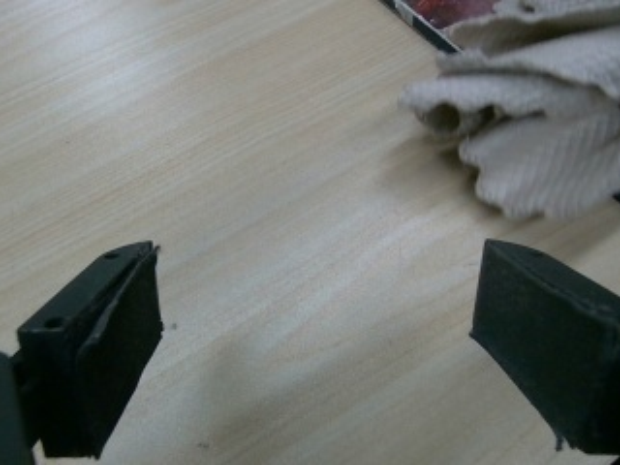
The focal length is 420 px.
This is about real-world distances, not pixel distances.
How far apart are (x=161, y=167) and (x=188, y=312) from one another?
59mm

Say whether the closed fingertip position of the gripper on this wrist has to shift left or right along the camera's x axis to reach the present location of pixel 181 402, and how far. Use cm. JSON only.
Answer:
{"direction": "left", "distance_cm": 3.9}

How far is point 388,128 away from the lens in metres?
0.159

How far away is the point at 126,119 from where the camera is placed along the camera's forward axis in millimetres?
168

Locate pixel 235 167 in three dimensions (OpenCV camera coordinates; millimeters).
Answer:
(-28, -24, 154)

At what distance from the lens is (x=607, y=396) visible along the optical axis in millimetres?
64

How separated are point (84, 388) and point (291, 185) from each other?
101mm

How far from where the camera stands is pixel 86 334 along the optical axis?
0.210ft

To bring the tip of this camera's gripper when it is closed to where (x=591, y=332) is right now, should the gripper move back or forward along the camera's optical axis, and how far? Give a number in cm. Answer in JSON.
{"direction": "back", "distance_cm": 5.0}

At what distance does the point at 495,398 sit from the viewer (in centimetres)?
11.5

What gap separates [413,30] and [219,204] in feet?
0.374

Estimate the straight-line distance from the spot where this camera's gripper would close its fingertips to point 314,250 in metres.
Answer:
0.023

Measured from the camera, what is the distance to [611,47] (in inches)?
5.17

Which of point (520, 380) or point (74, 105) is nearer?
point (520, 380)

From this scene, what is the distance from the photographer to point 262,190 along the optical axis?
0.488ft

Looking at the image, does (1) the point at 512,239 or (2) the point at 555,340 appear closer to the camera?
(2) the point at 555,340

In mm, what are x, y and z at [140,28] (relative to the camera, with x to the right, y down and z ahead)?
(-81, -97, 194)

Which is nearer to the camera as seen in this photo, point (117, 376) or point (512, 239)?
point (117, 376)

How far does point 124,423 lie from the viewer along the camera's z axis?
0.114m

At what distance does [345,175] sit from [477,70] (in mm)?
58

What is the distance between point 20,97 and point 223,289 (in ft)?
0.440

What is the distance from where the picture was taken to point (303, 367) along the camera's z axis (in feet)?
0.395

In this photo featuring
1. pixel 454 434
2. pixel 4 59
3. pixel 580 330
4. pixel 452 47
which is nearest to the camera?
pixel 580 330

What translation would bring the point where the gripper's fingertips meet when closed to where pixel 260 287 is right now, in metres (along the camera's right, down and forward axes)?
(-0.018, 0.010, 0.018)

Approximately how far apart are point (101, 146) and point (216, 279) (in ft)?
0.253

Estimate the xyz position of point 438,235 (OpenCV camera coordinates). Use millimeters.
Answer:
(41, 1, 138)

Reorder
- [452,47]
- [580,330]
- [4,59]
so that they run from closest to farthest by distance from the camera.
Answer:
[580,330] < [452,47] < [4,59]
